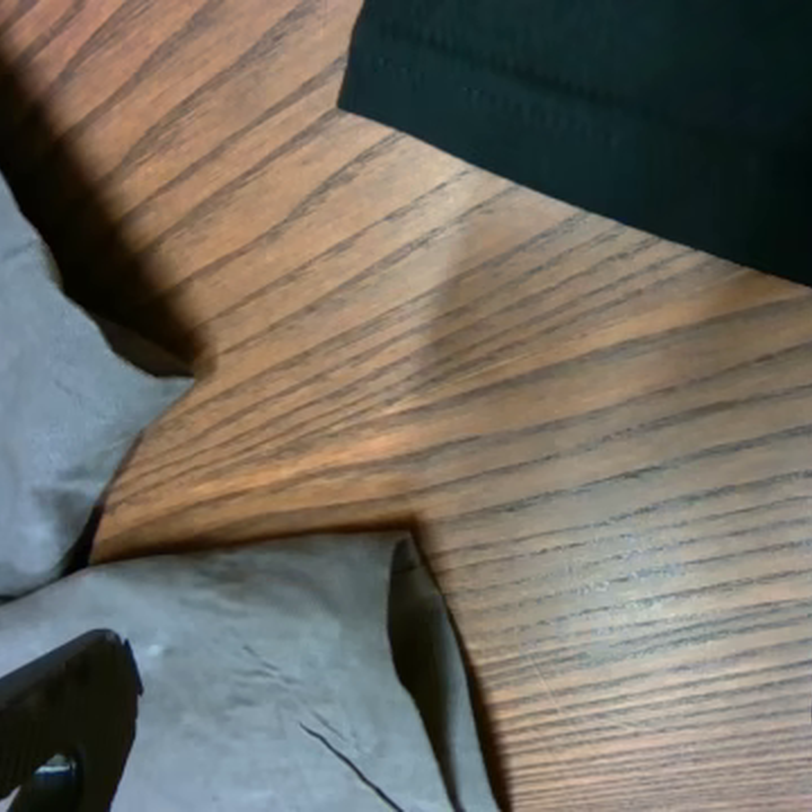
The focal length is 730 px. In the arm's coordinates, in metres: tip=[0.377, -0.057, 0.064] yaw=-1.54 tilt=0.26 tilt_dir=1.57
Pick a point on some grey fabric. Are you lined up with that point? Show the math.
Grey fabric: pixel (285, 725)
Spot straight below the gripper: (563, 434)
Error right in the image ≈ -0.074 m
Error up in the image ≈ -0.100 m
Image right, in the arm's axes = (cos(yaw), sin(yaw)) = (cos(-1.54), sin(-1.54)) = (0.031, -1.000)
Image up, in the arm's axes = (-sin(yaw), cos(yaw)) = (1.000, 0.031)
Move = error right × image right + error up × image up = -0.074 × (0.031, -1.000) + (-0.100) × (1.000, 0.031) = (-0.102, 0.071) m
New position = tip + move = (0.377, -0.057) + (-0.102, 0.071) = (0.275, 0.014) m
Distance to move = √((-0.102)² + 0.071²) = 0.124 m
Lined up (within 0.02 m)? 0.124 ≥ 0.02, so no
